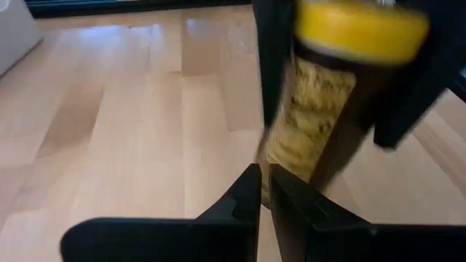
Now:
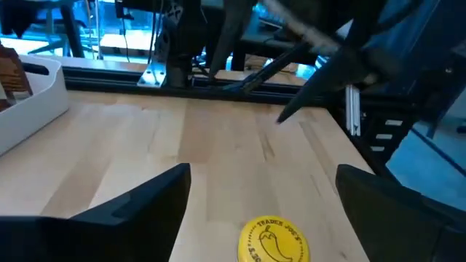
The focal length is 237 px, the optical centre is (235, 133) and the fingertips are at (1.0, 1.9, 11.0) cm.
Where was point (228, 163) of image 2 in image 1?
[241, 70]
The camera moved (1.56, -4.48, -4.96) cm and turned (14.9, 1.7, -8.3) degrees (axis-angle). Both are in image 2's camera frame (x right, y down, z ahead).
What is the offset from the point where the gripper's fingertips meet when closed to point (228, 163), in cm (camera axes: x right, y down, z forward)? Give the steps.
Match in image 1: (241, 70)
Lens distortion: small
With the camera's turn undone = (241, 70) rotated by (-14.9, -1.7, 8.3) degrees = (238, 134)
Parallax in y = 134 - 163 = -29 px
Pixels from centre = 134 - 133 = 1 px
Depth = (focal length * move down - pixels from centre * move ahead) / parallax = (237 * (-4.48) - 1 * (-4.96)) / (-29) = (-1061.76 - (-4.96)) / (-29) = -1056.8 / (-29) = 36.4 cm
Right of the camera = (x - centre x) * depth / focal length = (228 - 235) * 36.4 / 237 = -1.1 cm
Down from the camera = (y - centre y) * depth / focal length = (163 - 133) * 36.4 / 237 = 4.6 cm
From the fingertips = (right, down, depth) - fingertips = (-1.1, 4.6, 36.4) - (1.0, 1.9, 11.0) = (-2.1, 2.7, 25.4) cm
If I closed now, would that point be between the fingertips? no
